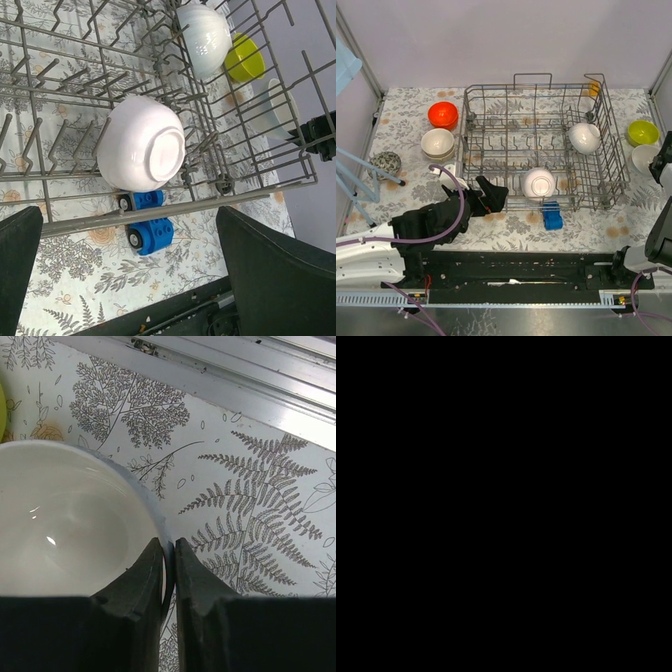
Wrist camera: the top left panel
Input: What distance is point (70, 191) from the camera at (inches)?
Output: 14.2 in
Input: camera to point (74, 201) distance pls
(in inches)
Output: 14.2 in
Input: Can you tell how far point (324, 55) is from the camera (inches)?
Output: 28.5 in
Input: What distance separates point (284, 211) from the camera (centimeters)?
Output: 70.3 cm
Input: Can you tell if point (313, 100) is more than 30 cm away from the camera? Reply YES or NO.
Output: YES
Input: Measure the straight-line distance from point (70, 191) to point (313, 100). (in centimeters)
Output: 62.3 cm
